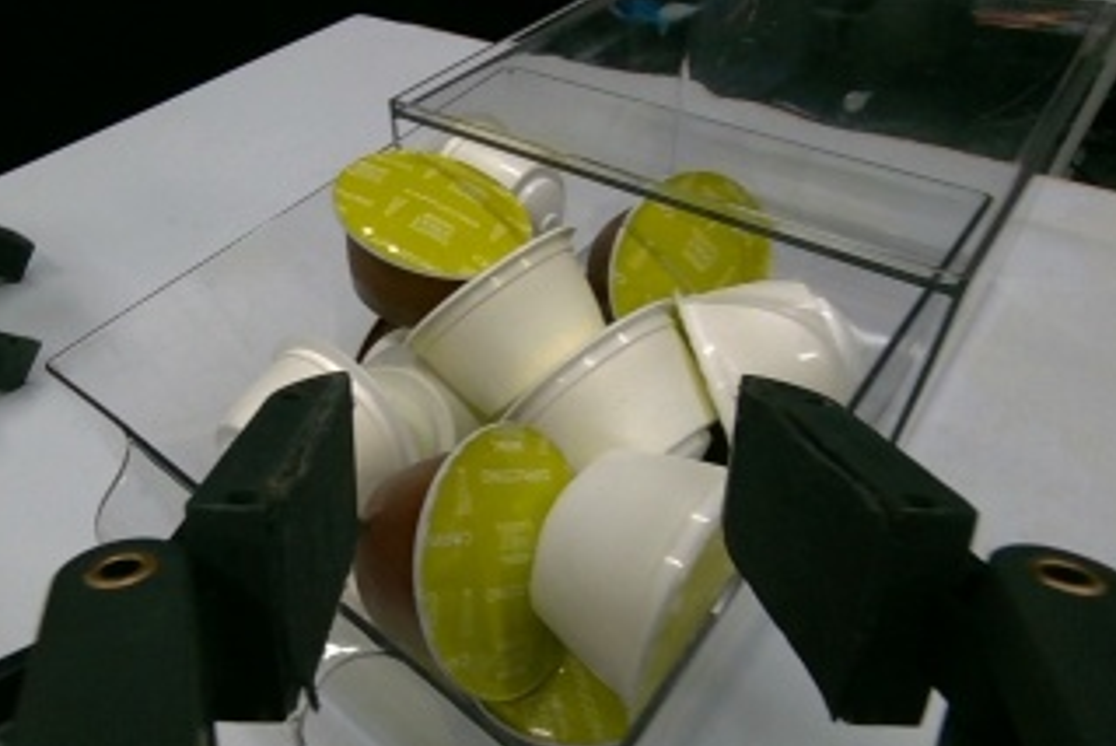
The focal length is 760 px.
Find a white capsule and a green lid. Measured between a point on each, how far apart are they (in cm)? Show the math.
White capsule: at (624, 562), depth ~ 12.1 cm
Green lid: at (484, 555), depth ~ 13.9 cm
Difference in the image plane ~ 2.2 cm
Depth difference = 13.9 - 12.1 = 1.8 cm
Total distance = sqrt(difference in the image plane**2 + depth difference**2) = sqrt(2.2**2 + 1.8**2) = 2.8 cm
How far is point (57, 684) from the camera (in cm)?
5.4
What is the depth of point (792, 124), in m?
0.325
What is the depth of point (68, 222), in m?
0.406
